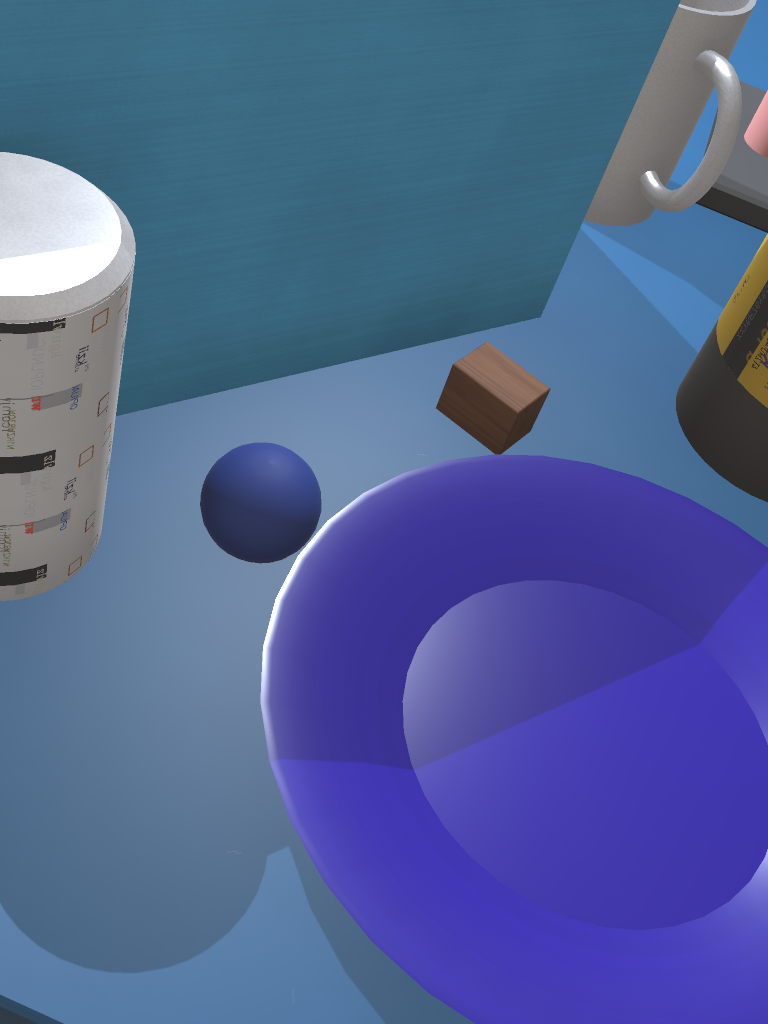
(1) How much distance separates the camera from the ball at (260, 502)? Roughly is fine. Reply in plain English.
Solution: 0.39 m.
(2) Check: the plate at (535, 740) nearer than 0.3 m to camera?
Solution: No.
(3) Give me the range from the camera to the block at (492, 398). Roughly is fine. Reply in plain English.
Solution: The camera is 0.47 m from the block at (492, 398).
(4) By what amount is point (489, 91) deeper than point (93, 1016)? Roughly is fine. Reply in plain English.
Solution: Something like 0.11 m.
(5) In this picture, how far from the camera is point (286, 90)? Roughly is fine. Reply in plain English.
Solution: Approximately 0.38 m.
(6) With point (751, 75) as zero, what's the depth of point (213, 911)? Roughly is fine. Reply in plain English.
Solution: Just about -0.42 m.
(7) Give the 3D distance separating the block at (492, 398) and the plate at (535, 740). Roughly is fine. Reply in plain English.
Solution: About 0.14 m, straight-line.
